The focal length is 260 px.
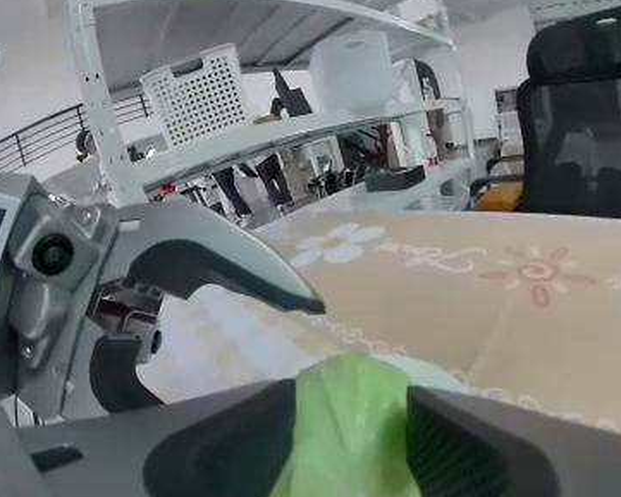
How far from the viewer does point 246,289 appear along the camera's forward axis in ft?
0.393

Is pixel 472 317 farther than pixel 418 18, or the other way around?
pixel 418 18

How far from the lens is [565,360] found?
4.61 inches

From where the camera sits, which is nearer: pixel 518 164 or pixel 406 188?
pixel 406 188

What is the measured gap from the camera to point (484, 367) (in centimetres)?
14.6

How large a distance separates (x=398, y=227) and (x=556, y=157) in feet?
1.892

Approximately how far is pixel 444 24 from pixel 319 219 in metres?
1.765

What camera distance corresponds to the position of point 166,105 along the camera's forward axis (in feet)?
1.859

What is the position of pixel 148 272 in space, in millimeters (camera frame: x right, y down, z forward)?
(-83, 12, 126)

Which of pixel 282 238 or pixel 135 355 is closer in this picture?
pixel 135 355

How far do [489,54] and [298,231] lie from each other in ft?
18.584

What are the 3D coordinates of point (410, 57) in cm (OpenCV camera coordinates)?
(68.7, -143.0, 159.2)

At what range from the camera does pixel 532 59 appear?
47.2 cm

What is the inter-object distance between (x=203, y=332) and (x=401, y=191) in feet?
3.481

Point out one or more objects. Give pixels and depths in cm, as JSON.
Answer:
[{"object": "vegetable", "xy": [348, 441], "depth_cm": 9.5}]

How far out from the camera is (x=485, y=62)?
3619 mm

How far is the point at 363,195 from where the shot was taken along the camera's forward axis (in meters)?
1.306

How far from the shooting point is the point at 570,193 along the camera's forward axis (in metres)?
0.493
